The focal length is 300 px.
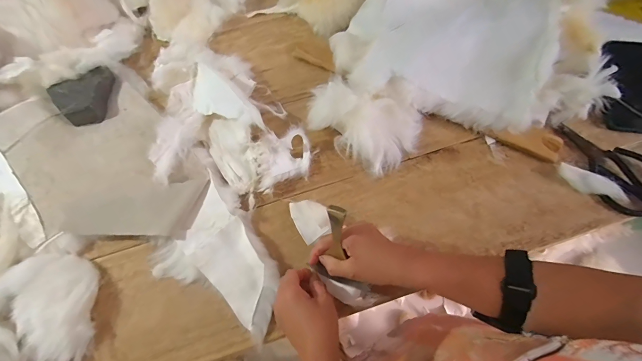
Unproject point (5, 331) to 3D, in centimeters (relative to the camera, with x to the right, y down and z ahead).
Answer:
(-42.1, 20.2, 40.4)

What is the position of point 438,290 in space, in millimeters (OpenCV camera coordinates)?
(131, 123, 337)

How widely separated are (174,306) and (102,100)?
1.298 ft

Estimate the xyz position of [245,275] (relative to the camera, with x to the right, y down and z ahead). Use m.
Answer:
(-0.110, 0.137, 0.438)

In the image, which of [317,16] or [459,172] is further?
[317,16]

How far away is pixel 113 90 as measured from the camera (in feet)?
1.874

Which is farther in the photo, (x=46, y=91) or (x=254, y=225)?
(x=46, y=91)

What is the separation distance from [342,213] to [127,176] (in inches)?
14.28

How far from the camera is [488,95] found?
51.6 cm

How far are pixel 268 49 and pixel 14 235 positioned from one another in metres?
0.529

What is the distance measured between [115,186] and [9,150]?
0.221 meters

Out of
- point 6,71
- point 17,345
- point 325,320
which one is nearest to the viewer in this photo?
point 325,320

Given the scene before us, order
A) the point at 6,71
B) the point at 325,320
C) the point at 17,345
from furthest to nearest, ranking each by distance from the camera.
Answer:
the point at 6,71, the point at 17,345, the point at 325,320

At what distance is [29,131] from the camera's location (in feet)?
1.761

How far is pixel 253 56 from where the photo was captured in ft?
2.057

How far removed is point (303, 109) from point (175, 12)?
0.352m

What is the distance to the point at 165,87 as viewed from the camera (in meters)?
0.561

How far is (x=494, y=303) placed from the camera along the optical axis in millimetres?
312

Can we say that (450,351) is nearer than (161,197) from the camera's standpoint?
Yes

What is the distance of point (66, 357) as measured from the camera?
1.317 ft

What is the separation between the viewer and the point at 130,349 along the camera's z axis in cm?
42.8

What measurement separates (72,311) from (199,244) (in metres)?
0.183

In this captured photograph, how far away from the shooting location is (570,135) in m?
0.511
